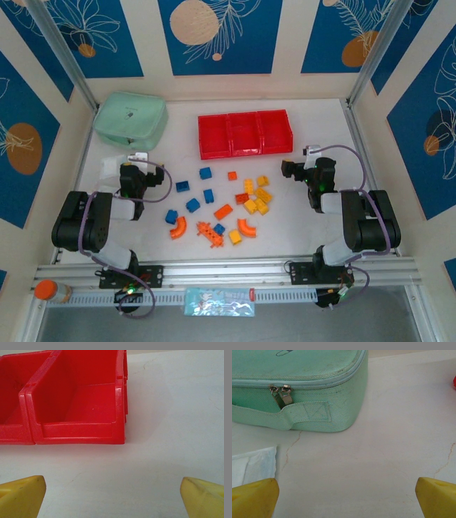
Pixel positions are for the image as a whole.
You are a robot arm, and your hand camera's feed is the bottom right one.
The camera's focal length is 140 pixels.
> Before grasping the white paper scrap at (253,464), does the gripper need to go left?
yep
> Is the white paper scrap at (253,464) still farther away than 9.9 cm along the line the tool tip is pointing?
nope
